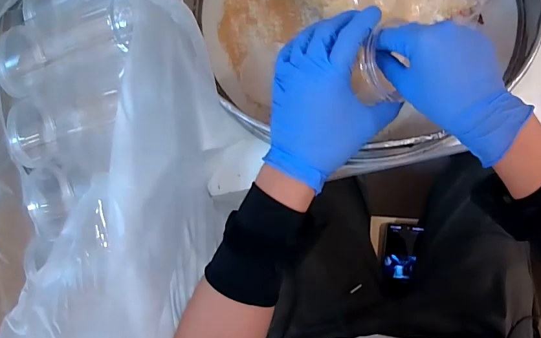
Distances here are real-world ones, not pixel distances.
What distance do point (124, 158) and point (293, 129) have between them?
14.5 centimetres

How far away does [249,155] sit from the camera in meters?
0.47

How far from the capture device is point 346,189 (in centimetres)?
60.5

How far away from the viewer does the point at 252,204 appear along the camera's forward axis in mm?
331

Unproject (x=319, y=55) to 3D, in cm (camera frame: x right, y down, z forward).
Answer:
(3.7, -8.9, 30.3)

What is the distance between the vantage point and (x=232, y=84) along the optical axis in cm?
48.3

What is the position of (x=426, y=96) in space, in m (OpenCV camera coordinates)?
(0.118, -0.056, 0.283)

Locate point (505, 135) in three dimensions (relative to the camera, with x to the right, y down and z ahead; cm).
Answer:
(16.8, -2.4, 25.0)

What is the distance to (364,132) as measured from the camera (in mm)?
325

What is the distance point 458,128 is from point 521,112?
51mm

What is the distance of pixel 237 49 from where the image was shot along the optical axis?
49.1 cm

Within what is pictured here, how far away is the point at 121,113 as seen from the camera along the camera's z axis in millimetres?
320

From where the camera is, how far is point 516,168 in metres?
0.25

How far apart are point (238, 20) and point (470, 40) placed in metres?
0.32

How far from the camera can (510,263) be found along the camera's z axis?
17.20 inches
